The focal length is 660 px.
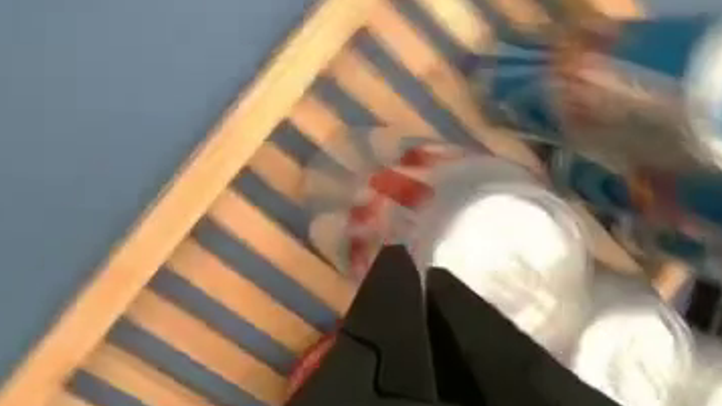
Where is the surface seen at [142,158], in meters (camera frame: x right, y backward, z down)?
(-0.092, -0.281, -0.019)

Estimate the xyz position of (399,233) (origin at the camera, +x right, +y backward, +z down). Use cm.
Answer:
(1.2, -19.6, 0.9)

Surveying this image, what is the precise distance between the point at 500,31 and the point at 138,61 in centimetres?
15.7

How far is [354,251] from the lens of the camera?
22.8 cm

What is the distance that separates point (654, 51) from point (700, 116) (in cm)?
2.8

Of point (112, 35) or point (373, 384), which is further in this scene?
point (112, 35)

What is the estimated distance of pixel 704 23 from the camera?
0.640 feet

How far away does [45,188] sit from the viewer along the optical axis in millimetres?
268

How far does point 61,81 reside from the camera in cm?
26.4

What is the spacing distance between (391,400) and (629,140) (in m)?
0.186

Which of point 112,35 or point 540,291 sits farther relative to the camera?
point 112,35

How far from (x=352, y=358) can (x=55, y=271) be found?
23.9cm

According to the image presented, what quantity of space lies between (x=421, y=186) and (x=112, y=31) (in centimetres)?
15.2

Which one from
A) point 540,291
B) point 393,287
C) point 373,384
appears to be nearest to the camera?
point 373,384

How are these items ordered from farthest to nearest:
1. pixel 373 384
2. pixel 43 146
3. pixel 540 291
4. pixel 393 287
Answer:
pixel 43 146
pixel 540 291
pixel 393 287
pixel 373 384

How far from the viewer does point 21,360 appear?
0.896 feet

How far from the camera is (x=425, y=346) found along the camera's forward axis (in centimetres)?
7.4

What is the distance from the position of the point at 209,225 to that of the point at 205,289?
0.029 metres

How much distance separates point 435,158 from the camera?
0.215 metres

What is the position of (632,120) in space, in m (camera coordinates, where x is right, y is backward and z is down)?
(0.090, -0.215, -0.028)

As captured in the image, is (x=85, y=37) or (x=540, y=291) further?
(x=85, y=37)

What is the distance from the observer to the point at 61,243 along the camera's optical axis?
27.3 centimetres

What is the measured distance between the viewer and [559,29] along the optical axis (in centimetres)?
25.4
